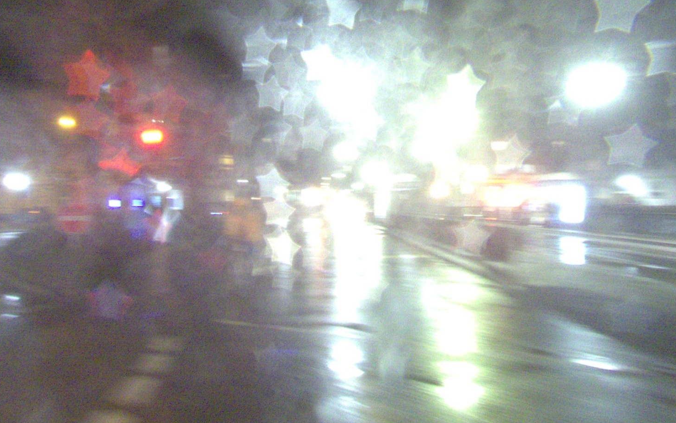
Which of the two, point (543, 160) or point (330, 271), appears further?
point (543, 160)

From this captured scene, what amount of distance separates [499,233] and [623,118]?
52906 millimetres

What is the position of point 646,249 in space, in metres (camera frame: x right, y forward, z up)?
(10.15, 15.86, -1.21)

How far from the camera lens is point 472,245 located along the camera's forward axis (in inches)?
451

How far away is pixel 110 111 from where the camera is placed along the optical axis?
19516 mm

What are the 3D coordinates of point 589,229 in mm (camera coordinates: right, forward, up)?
(11112, 21151, -777)

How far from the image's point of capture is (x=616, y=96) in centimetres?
5304

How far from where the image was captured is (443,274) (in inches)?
397

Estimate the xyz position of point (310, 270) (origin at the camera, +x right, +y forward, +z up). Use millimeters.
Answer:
(-673, 10975, -1349)

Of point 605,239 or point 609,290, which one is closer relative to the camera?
point 609,290

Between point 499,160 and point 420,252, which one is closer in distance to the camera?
point 420,252

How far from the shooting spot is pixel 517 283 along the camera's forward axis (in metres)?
8.36

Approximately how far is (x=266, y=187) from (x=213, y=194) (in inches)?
269

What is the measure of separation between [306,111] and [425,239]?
79.5 ft

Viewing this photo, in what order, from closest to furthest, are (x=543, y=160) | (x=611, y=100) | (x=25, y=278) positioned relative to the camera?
(x=25, y=278)
(x=611, y=100)
(x=543, y=160)

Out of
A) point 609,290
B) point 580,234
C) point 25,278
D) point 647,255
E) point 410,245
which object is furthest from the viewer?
point 580,234

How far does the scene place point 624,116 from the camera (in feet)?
174

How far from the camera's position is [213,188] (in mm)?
53266

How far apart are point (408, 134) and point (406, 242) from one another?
11139 millimetres

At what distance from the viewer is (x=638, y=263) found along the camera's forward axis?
1171 centimetres

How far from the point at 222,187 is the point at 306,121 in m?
19.9

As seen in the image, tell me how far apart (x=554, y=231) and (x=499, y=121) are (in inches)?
1580

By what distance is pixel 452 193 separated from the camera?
69539 millimetres
